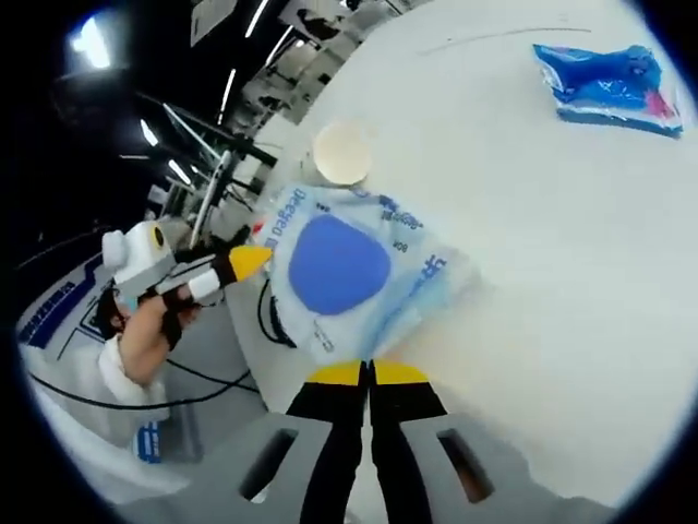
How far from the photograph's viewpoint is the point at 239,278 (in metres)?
0.210

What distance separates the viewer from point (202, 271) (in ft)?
0.613

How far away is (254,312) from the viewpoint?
339 millimetres

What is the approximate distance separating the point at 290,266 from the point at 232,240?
43.2 cm

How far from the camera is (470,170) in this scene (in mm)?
146

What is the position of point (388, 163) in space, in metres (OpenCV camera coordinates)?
(0.027, -0.092, 0.218)

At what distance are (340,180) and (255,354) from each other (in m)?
0.268

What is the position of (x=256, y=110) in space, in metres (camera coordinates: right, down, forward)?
(-2.217, -3.056, 3.808)

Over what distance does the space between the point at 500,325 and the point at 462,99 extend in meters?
0.202

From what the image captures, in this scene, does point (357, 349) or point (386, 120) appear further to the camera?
point (386, 120)

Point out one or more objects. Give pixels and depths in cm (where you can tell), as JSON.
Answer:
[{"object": "blue packet", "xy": [604, 81]}, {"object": "bag", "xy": [436, 273], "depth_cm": 12.6}, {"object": "cup", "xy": [341, 152], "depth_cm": 21.5}]

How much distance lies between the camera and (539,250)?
0.098 metres

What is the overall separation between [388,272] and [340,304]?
1.61 inches

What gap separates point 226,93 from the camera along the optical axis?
10.939 ft

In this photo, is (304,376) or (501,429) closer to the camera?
(501,429)

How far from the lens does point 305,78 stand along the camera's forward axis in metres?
3.309

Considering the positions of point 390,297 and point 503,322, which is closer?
point 503,322

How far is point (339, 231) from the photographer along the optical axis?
0.189 metres
